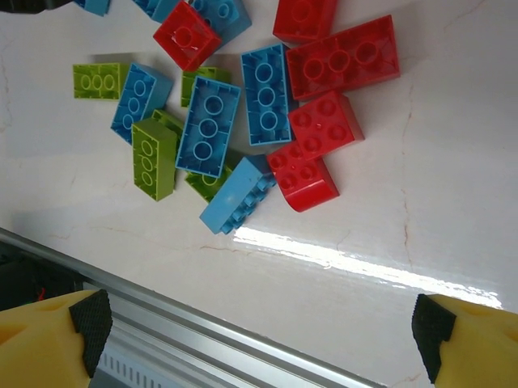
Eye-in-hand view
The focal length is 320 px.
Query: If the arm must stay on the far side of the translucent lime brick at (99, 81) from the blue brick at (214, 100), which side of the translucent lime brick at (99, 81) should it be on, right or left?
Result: left
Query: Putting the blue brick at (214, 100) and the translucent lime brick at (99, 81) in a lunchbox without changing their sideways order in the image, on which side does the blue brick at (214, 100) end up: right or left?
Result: right
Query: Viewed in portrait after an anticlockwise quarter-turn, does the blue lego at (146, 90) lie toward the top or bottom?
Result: bottom
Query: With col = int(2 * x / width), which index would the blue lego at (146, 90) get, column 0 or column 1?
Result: column 0
